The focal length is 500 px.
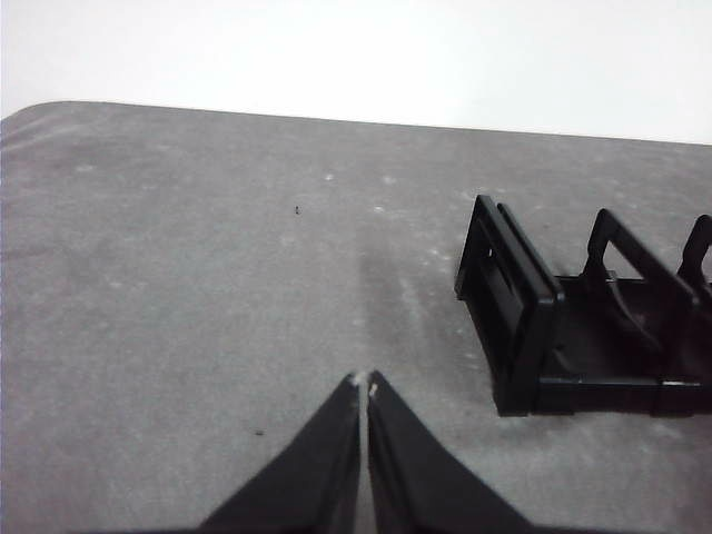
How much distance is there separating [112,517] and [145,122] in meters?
0.530

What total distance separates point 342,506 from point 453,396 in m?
0.204

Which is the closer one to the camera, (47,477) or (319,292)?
(47,477)

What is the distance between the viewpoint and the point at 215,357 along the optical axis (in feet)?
0.968

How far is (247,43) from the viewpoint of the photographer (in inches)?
25.28

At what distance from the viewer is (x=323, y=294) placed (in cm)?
35.7

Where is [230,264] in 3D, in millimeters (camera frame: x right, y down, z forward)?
(-100, -3, 379)

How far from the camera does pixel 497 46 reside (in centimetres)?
65.5

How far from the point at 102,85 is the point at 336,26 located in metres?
0.315

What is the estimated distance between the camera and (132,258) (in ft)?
1.227

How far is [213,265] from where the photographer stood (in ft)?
1.232

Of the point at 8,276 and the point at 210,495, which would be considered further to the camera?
the point at 8,276

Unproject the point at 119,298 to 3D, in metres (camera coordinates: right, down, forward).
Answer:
(-0.161, 0.021, 0.334)

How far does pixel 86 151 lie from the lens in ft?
1.757

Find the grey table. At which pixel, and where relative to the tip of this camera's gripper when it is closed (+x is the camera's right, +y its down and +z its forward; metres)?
[200, 290], offset (-0.113, -0.014, 0.224)

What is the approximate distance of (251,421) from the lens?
25.9 cm

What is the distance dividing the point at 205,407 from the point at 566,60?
2.088ft

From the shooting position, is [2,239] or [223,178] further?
[223,178]
